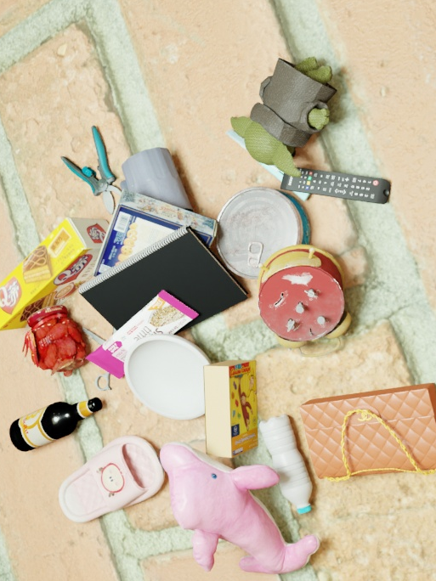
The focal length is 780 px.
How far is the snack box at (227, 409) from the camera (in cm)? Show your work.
Edges: (228, 361), (232, 457)
True span ≈ 13.9 cm
Span in the image = √((232 − 228)² + (457 − 361)²) = 96 px
Depth = focal length × true span ÷ span in the image = 780 × 13.9 ÷ 96 = 112.9 cm
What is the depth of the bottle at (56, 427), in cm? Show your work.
Edges: (11, 441), (101, 400)
True span ≈ 16.6 cm
Span in the image = √((101 − 11)² + (441 − 400)²) = 99 px
Depth = focal length × true span ÷ span in the image = 780 × 16.6 ÷ 99 = 130.8 cm
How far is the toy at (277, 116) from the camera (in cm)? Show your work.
Edges: (315, 57), (256, 161)
True span ≈ 16.3 cm
Span in the image = √((315 − 256)² + (161 − 57)²) = 120 px
Depth = focal length × true span ÷ span in the image = 780 × 16.3 ÷ 120 = 106.0 cm
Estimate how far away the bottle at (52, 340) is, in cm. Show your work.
Edges: (55, 305), (55, 373)
True span ≈ 11.2 cm
Span in the image = 373 − 305 = 68 px
Depth = focal length × true span ÷ span in the image = 780 × 11.2 ÷ 68 = 128.5 cm
